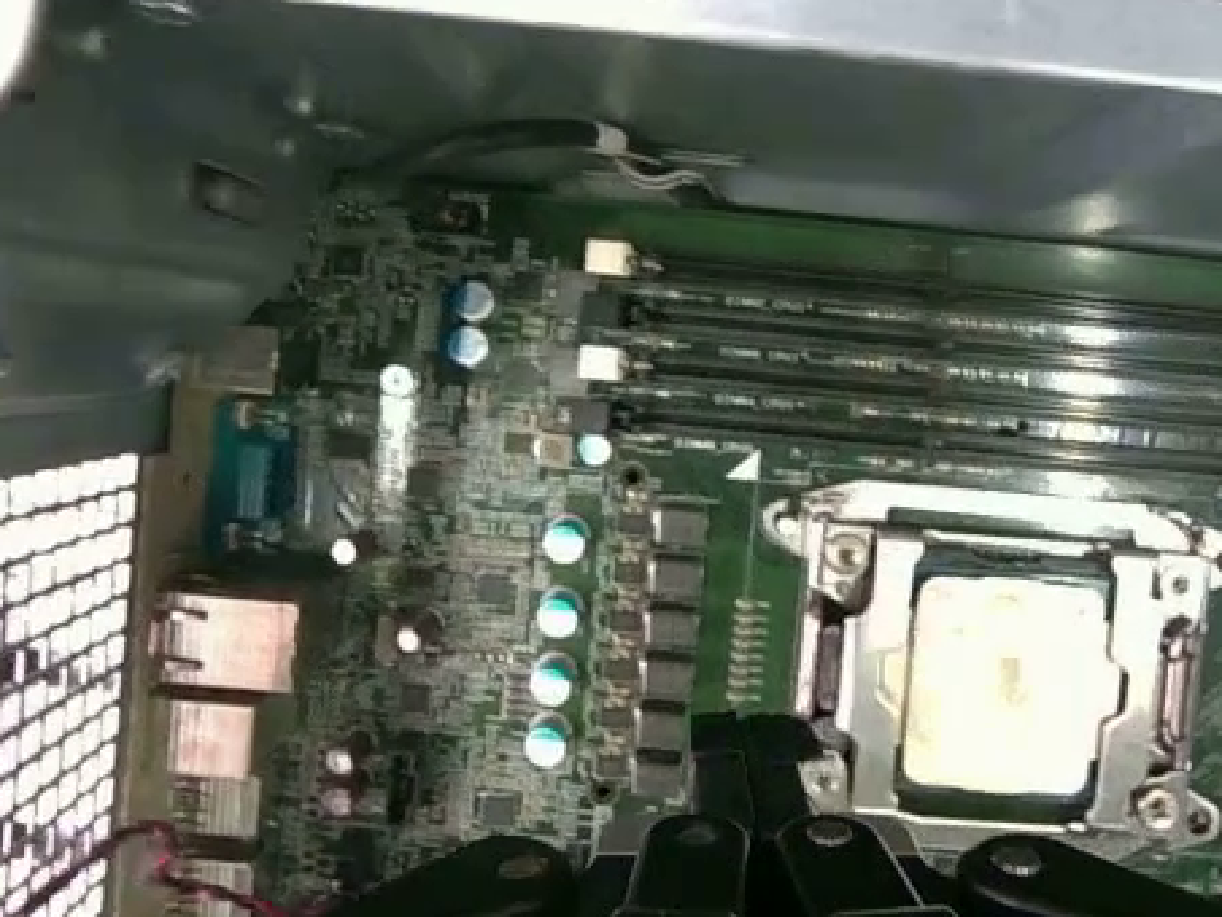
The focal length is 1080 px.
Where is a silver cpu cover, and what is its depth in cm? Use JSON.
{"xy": [1002, 643], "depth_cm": 21.6}
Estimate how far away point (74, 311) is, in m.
0.119
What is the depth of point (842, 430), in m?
0.222
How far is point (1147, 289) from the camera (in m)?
0.222
